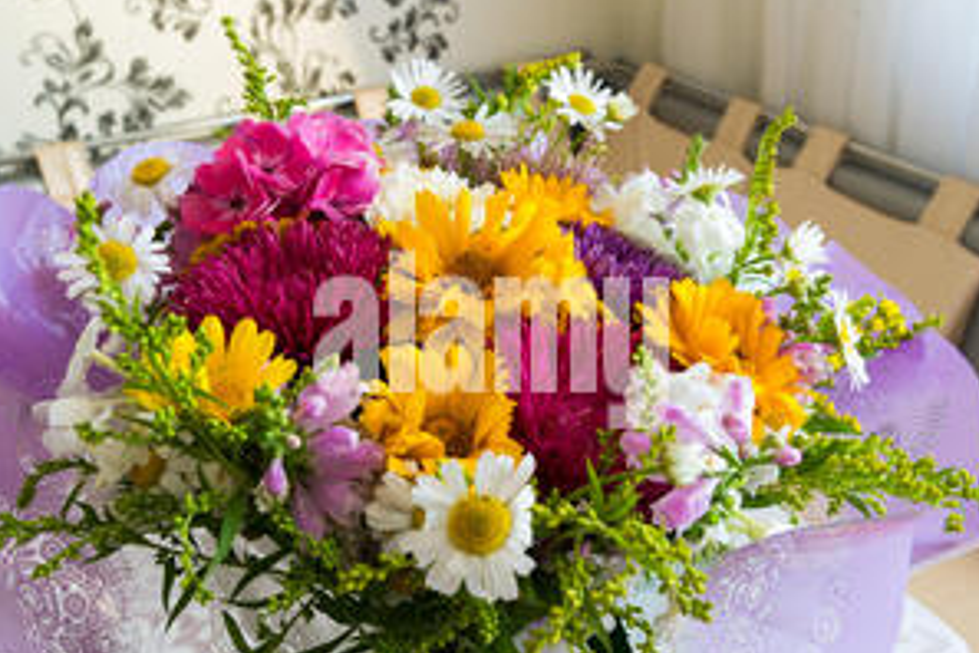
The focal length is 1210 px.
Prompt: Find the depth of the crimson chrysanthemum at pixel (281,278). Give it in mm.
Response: ~435 mm

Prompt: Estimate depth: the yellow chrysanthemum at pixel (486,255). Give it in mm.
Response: ~446 mm

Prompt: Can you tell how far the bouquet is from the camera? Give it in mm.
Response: ~413 mm

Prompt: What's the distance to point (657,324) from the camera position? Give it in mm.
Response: ~422 mm

